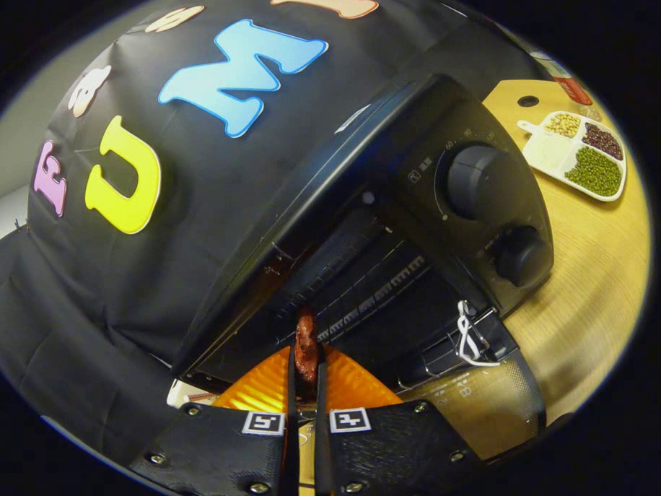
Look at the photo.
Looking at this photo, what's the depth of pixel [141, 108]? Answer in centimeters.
31.1 cm.

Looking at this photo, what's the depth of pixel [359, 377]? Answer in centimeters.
9.1 cm.

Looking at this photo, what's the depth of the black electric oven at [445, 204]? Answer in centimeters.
8.6 cm.

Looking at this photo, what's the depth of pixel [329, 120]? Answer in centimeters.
37.6 cm.

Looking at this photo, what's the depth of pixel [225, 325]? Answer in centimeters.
11.6 cm.

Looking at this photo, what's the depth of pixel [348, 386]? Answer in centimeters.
8.5 cm.

